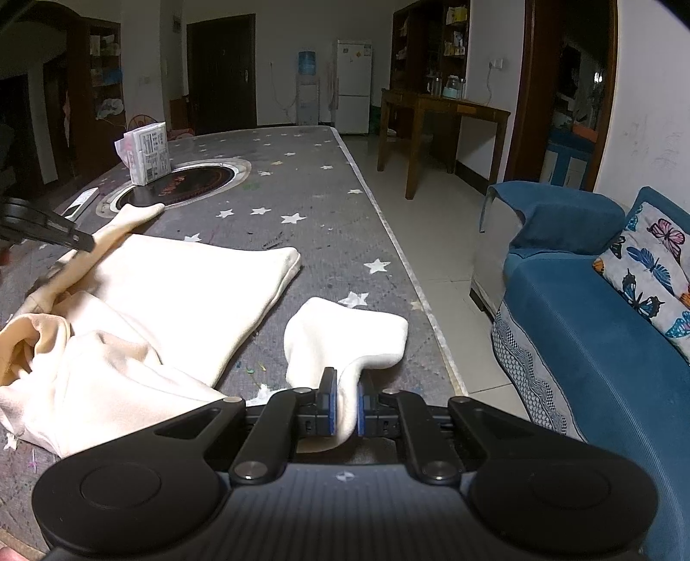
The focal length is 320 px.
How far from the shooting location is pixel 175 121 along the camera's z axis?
3409 mm

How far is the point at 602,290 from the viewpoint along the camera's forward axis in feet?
2.718

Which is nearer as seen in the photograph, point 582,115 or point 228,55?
point 582,115

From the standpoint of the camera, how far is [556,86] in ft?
5.222

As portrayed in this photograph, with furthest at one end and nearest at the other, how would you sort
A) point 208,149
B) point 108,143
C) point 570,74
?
point 108,143, point 570,74, point 208,149

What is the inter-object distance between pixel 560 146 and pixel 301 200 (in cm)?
284.0

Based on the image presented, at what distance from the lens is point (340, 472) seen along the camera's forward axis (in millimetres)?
54

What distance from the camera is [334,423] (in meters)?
0.096

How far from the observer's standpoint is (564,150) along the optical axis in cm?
213.8

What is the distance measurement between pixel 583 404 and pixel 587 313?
10.85 inches

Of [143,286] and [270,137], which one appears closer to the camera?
[143,286]

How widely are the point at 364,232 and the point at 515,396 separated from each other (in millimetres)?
893

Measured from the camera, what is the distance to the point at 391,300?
261 mm

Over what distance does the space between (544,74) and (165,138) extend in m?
2.419

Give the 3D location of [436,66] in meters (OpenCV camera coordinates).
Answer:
(1.135, -2.881, 3.105)

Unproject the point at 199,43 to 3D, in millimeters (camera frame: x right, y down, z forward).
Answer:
(-2116, -3706, 3182)

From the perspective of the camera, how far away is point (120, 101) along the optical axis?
9.006 feet
